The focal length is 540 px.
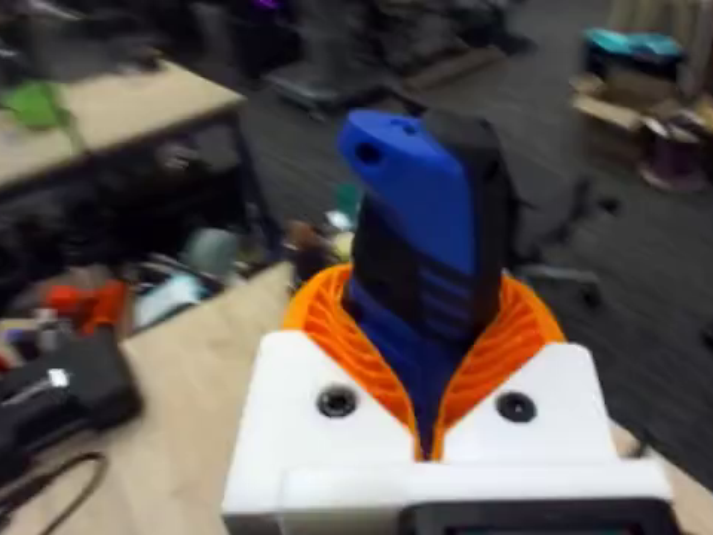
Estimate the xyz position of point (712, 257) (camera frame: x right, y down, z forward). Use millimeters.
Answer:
(1677, -45, 2415)

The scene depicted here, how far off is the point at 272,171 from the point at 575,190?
2.312 metres

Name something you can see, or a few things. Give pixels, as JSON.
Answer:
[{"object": "blue screwdriver", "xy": [410, 193]}]

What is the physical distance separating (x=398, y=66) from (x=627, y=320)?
329.8 centimetres

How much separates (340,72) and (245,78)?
1.096 meters

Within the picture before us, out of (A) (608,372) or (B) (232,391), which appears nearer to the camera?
(B) (232,391)

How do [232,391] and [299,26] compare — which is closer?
[232,391]

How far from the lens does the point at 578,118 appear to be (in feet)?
12.884

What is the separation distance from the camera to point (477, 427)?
0.423 feet

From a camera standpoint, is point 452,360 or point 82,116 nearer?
point 452,360

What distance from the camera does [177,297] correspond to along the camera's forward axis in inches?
45.64

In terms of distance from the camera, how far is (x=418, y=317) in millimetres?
171

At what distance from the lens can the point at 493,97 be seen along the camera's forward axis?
451.6 centimetres

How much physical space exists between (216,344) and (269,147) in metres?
3.190

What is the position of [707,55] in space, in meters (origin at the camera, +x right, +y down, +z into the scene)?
(1.973, -1.194, 2.862)

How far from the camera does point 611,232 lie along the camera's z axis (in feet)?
8.839

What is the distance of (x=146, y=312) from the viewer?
1.136 metres

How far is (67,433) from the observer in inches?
32.41
